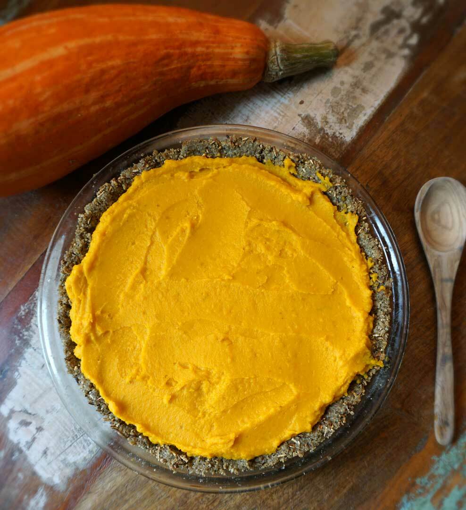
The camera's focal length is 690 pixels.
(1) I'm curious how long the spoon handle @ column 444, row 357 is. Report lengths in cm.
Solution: About 13.1 centimeters
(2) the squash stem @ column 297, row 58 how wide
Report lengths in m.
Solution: About 0.020 meters
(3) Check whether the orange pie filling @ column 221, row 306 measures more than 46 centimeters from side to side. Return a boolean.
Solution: False
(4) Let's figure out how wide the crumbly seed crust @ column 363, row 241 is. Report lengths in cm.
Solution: About 22.4 centimeters
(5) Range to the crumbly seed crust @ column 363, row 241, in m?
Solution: About 0.466 meters
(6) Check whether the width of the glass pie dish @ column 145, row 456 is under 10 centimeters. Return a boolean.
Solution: False
